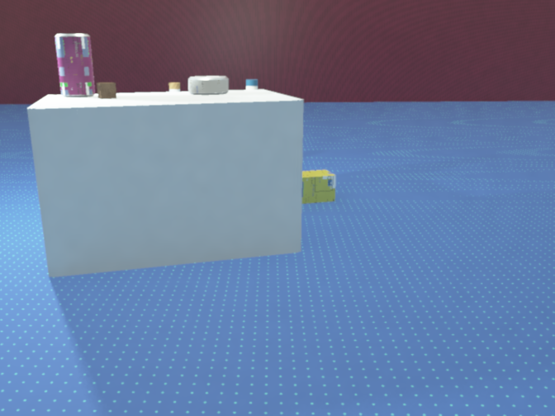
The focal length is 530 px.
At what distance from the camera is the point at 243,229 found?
39.96 inches

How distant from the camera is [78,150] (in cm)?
89.1

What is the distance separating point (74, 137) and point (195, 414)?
52.1 centimetres

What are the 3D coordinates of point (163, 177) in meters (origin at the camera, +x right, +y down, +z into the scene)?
(-0.202, -0.054, 0.945)

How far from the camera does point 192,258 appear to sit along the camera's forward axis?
1.002m

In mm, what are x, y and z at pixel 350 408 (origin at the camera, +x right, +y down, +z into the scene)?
(82, 224, 601)

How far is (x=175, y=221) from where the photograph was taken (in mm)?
973

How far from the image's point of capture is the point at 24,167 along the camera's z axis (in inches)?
71.94

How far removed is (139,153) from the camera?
0.921 m

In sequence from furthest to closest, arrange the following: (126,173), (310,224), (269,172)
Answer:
(310,224), (269,172), (126,173)

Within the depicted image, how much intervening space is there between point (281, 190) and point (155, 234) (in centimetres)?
24.8

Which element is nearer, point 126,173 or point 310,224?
point 126,173

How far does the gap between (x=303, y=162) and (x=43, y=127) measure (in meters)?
1.160

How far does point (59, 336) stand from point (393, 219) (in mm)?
799

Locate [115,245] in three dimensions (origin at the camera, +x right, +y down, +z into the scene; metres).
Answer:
(-0.293, 0.068, 0.953)

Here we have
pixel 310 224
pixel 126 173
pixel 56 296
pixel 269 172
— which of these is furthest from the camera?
pixel 310 224

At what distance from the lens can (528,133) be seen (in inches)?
101.33

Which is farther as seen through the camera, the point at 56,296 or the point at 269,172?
the point at 269,172

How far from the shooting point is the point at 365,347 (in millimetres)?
723

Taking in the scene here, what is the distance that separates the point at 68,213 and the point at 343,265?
50.4 centimetres

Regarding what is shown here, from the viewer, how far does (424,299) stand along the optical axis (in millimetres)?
867

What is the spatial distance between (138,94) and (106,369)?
0.648 meters
